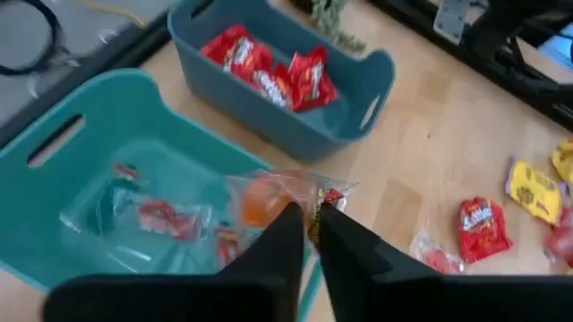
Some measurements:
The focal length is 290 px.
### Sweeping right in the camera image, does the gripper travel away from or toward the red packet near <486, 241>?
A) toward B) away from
A)

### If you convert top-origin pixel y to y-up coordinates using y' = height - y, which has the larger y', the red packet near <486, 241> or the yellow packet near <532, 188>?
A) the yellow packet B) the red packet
A)

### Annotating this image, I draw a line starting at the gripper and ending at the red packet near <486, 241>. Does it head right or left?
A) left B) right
B)

